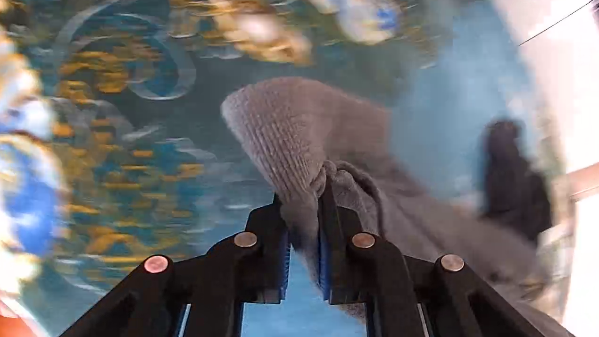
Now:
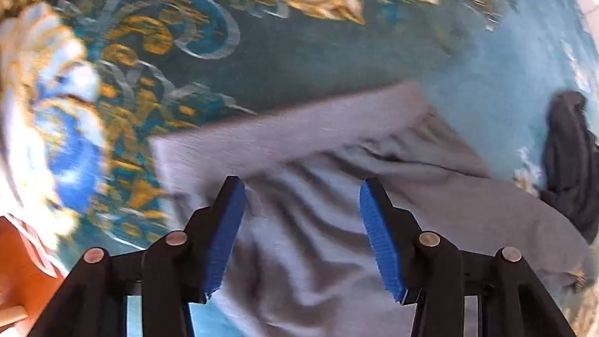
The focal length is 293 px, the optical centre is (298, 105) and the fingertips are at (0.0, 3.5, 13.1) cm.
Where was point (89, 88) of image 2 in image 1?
[42, 125]
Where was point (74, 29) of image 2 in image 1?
[28, 59]
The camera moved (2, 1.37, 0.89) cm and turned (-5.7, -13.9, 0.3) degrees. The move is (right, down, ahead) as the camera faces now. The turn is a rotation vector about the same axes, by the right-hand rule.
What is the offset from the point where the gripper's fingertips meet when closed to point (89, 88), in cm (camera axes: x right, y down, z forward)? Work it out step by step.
In image 1: (42, 125)
Lens distortion: too large to triangulate
Estimated depth: about 20.9 cm
Right of the camera: about -18.4 cm
Down from the camera: about -1.5 cm
From the fingertips = (right, down, depth) - fingertips = (-18.4, -1.5, 20.9) - (0.0, 3.5, 13.1) = (-18.4, -5.0, 7.8) cm
Between the fingers? no
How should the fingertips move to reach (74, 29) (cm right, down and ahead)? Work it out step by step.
In image 1: (28, 59)
Lens distortion: too large to triangulate
Estimated depth: about 21.4 cm
Right of the camera: about -21.6 cm
Down from the camera: about -7.3 cm
From the fingertips = (right, down, depth) - fingertips = (-21.6, -7.3, 21.4) - (0.0, 3.5, 13.1) = (-21.6, -10.8, 8.3) cm
Between the fingers? no
